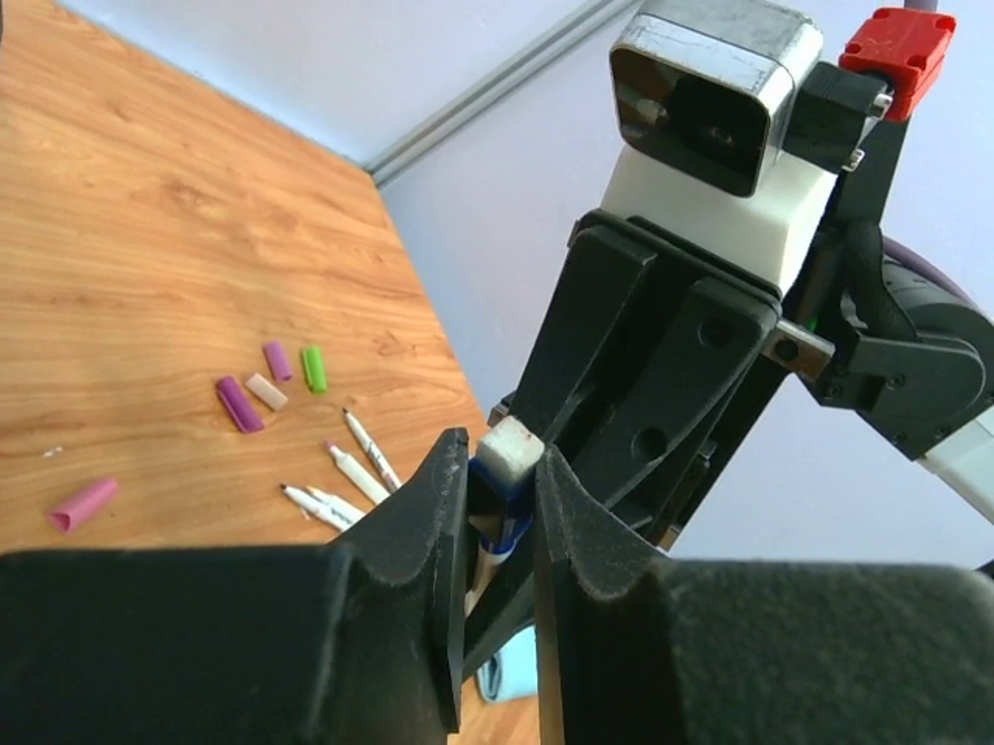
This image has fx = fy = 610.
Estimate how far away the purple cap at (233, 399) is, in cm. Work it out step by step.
True size ≈ 4.0 cm
Edges: (220, 379), (253, 430)
Size in the image = √((253 - 220)² + (430 - 379)²) = 61 px
Distance from the camera = focal length × true size / size in the image = 610 × 4.0 / 61 = 40.0 cm
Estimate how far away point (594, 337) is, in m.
0.160
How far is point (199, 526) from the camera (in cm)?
33.9
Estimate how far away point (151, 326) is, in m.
0.379
